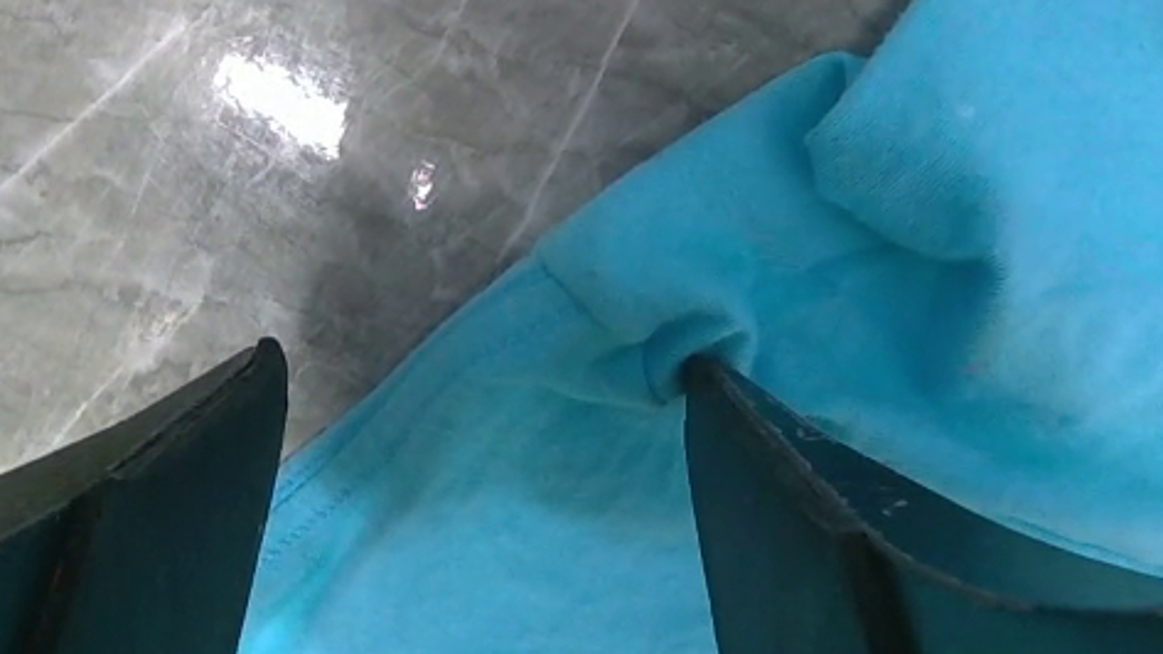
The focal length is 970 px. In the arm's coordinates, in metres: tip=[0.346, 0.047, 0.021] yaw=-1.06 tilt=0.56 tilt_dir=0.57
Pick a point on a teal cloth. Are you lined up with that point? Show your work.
Teal cloth: pixel (1001, 252)
Where the gripper would land: (483, 367)
Gap right in the image: about 0.074 m
Gap up in the image: about 0.022 m
Image right, in the arm's axes = (cos(yaw), sin(yaw)) = (cos(-1.06), sin(-1.06)) = (0.489, -0.872)
Image up, in the arm's axes = (-sin(yaw), cos(yaw)) = (0.872, 0.489)
Move = gap right * image right + gap up * image up = 0.074 * (0.489, -0.872) + 0.022 * (0.872, 0.489) = (0.055, -0.054) m
Goal = tip + move = (0.346, 0.047) + (0.055, -0.054) = (0.401, -0.007) m
Distance to move = sqrt(0.055^2 + (-0.054)^2) = 0.077 m
Lined up (within 0.02 m)? 0.077 >= 0.02, so no
